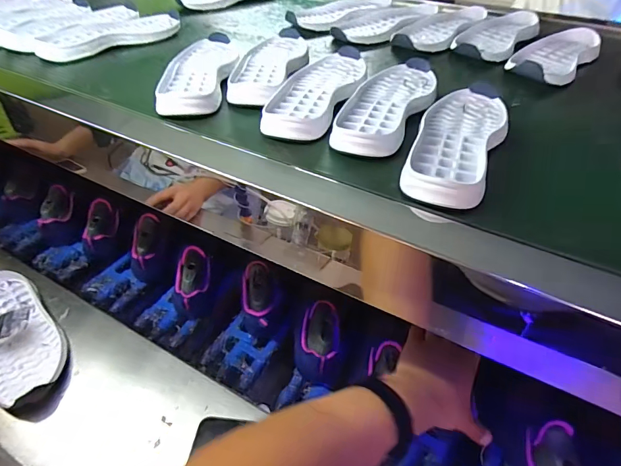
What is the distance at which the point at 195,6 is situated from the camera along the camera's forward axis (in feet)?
2.588

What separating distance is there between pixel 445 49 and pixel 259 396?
0.594 m

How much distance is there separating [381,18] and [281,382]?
2.095ft

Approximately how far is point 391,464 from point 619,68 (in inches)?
25.66

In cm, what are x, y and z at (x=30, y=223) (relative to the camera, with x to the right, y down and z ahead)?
(-61.1, -2.1, 92.1)

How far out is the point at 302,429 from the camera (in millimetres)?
319

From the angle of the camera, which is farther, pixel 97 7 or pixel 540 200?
pixel 97 7

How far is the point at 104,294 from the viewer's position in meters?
0.774

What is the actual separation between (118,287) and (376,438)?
1.950 ft

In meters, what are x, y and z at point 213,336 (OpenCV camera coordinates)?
(-0.168, 0.178, 0.723)

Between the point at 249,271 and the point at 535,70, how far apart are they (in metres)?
0.501

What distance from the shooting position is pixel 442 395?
1.418ft

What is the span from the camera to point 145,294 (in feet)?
2.583

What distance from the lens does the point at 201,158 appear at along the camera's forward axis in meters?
1.138

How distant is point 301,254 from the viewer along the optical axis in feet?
2.604

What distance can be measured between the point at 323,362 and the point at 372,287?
15.4 centimetres

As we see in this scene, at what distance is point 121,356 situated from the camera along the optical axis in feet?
4.204

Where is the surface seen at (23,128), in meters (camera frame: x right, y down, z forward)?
(-0.802, -0.294, 1.171)

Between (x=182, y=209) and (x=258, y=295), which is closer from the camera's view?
(x=258, y=295)

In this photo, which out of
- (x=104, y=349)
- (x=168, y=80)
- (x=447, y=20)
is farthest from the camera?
(x=104, y=349)

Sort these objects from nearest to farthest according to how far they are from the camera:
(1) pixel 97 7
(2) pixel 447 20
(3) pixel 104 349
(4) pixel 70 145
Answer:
(2) pixel 447 20
(1) pixel 97 7
(4) pixel 70 145
(3) pixel 104 349

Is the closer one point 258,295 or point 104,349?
point 258,295

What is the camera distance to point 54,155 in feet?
3.198
